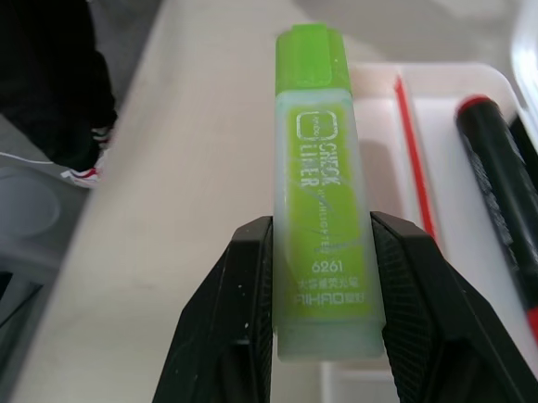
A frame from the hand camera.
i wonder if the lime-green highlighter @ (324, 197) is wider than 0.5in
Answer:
Yes
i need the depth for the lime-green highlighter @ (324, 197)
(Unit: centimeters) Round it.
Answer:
Around 9cm
